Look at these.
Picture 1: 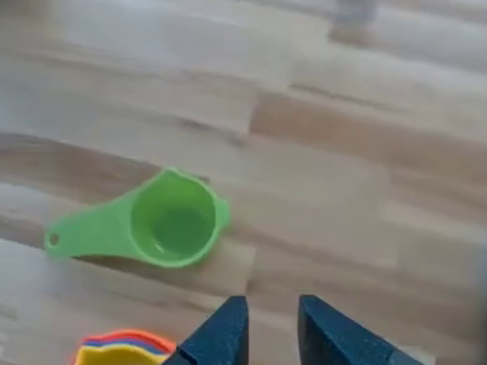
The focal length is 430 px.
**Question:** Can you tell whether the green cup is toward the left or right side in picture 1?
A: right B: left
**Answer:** B: left

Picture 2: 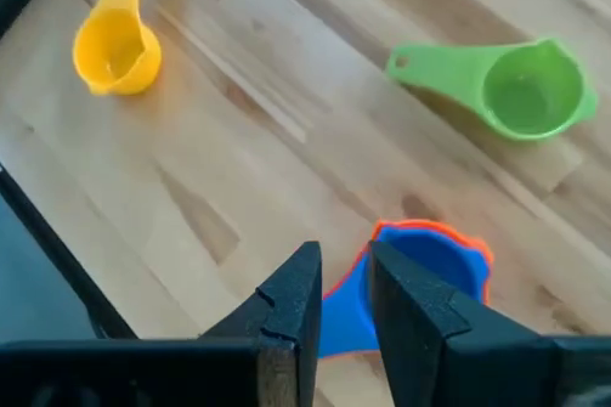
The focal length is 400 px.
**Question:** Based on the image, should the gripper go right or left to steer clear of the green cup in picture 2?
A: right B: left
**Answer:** B: left

